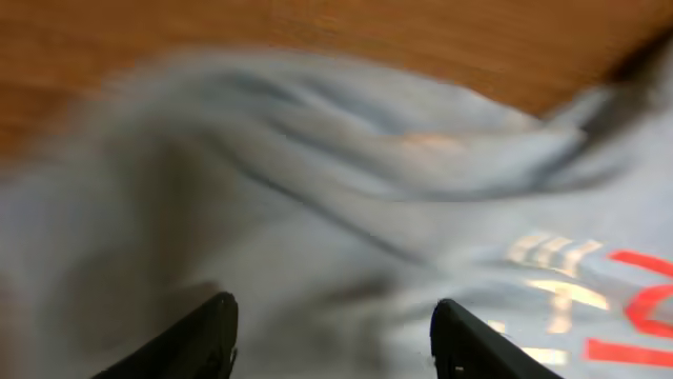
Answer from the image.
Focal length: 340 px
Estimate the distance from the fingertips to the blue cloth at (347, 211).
Roughly 37 millimetres.

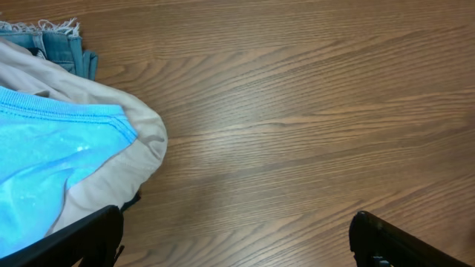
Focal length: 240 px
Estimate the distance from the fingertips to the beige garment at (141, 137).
Roughly 233 millimetres.

